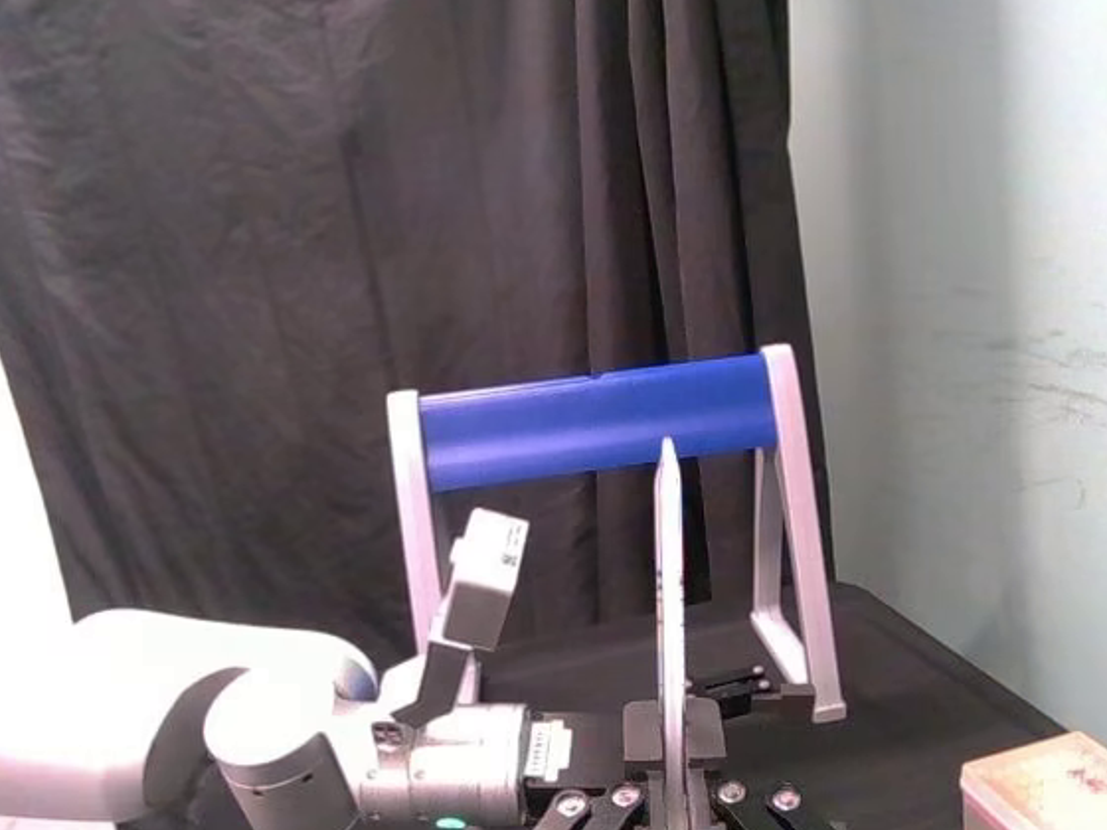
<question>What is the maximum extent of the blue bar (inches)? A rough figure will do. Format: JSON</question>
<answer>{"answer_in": 10}</answer>
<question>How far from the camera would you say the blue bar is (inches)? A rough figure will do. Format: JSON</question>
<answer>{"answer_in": 22}</answer>
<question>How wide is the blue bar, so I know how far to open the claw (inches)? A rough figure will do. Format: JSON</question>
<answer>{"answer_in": 3}</answer>
